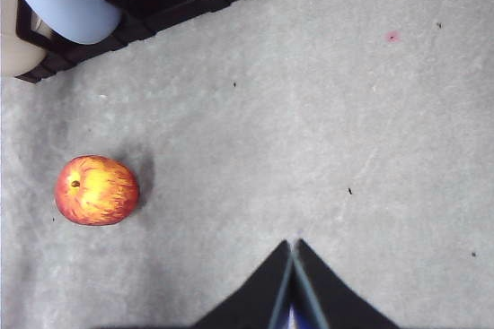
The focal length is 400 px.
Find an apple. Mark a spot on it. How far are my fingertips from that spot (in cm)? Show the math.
Where the fingertips would meet: pixel (294, 249), depth ≈ 13.4 cm
Apple: pixel (96, 191), depth ≈ 39.3 cm
Ahead = object depth - fingertip depth = 39.3 - 13.4 = 25.9 cm
Right of the fingertips ≈ -19.1 cm
Down from the fingertips ≈ -0.7 cm
Total distance = √(ahead² + right² + down²) = √(25.9² + (-19.1)² + (-0.7)²) = 32.2 cm
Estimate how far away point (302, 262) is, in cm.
11.1
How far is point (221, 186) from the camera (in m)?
0.395
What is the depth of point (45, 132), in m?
0.540
